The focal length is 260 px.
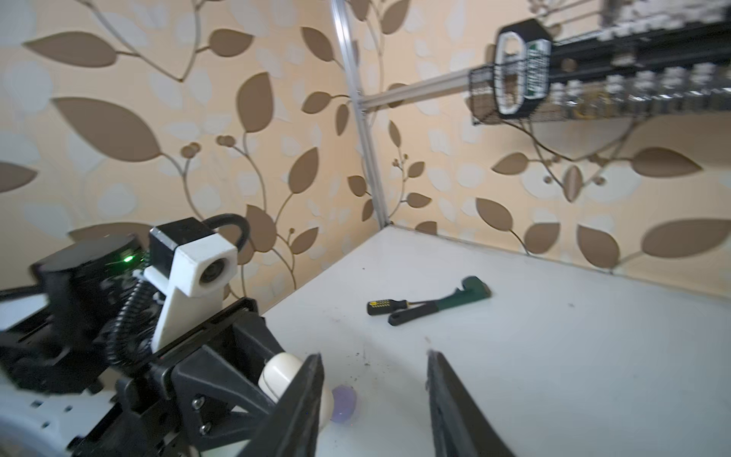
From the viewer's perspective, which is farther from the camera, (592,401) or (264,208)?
(264,208)

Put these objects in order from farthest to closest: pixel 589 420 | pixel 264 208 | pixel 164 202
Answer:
1. pixel 264 208
2. pixel 164 202
3. pixel 589 420

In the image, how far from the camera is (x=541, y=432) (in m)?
0.333

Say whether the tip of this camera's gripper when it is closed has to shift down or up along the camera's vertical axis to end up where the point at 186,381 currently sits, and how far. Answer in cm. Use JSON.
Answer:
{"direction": "down", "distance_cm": 4.6}

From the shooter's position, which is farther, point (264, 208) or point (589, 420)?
point (264, 208)

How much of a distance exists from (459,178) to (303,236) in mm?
499

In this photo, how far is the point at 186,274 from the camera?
0.523ft

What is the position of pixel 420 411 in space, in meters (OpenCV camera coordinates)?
(0.068, 0.269, 0.387)

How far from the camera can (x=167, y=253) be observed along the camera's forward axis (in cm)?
16.4

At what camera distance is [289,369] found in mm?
170

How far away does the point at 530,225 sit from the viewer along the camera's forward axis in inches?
25.25

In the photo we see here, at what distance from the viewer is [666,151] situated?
43.3cm

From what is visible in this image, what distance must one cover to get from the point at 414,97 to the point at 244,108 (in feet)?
1.496

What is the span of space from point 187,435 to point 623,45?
0.577 meters

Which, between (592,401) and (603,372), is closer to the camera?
(592,401)

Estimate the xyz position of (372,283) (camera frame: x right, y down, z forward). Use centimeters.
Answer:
(-0.5, 15.4, 68.4)

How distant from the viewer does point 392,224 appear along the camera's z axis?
1.013m

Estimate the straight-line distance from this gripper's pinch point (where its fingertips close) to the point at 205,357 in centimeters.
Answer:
14.6

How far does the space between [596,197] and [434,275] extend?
0.374 metres

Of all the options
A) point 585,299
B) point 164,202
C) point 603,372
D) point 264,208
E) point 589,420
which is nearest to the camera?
point 589,420

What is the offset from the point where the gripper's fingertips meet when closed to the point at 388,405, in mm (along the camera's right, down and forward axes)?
(23, 221, 311)

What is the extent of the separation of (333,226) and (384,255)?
0.698ft

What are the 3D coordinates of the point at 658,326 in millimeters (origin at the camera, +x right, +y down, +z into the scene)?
(462, 160, 417)

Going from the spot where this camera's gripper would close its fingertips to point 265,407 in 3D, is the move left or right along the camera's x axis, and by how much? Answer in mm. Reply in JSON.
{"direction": "left", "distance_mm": 69}

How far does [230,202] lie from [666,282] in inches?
37.74

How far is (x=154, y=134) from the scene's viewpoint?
0.537 m

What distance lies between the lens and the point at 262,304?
748 mm
